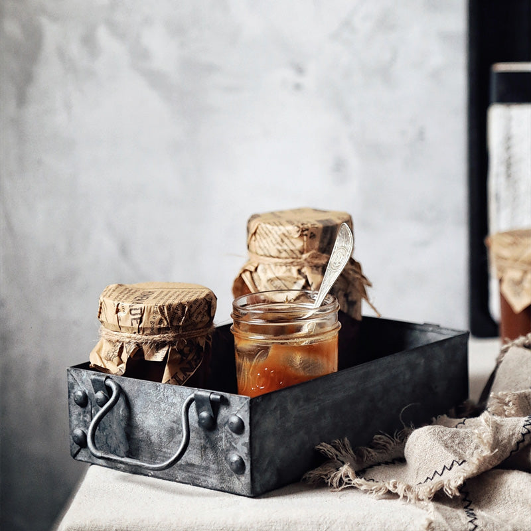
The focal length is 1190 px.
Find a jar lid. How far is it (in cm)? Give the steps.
Position in the image: (156, 307)
Edge pixels: (99, 308), (214, 307)
Apparent size = sqrt((214 - 99)**2 + (308 - 307)**2) = 115 px
Physical size ~ 7.8 cm
Depth = focal length * physical size / apparent size = 1190 * 7.8 / 115 = 80.7 cm
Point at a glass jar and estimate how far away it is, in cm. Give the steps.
Position in the image: (283, 338)
Edge pixels: (236, 364), (338, 308)
Apparent size = sqrt((338 - 236)**2 + (364 - 308)**2) = 116 px
Physical size ~ 7.8 cm
Depth = focal length * physical size / apparent size = 1190 * 7.8 / 116 = 80.0 cm
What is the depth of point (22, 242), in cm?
118.4
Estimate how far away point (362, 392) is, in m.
0.824
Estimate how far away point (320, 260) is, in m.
0.880
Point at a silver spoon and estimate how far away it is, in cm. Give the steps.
Position in the image: (336, 261)
Edge pixels: (314, 308), (349, 228)
Apparent size = sqrt((349 - 314)**2 + (308 - 228)**2) = 87 px
Physical size ~ 6.1 cm
Depth = focal length * physical size / apparent size = 1190 * 6.1 / 87 = 83.4 cm
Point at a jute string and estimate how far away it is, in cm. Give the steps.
Position in the image: (151, 336)
Edge pixels: (101, 336), (211, 332)
Apparent size = sqrt((211 - 101)**2 + (336 - 332)**2) = 110 px
Physical size ~ 7.4 cm
Depth = focal length * physical size / apparent size = 1190 * 7.4 / 110 = 80.1 cm
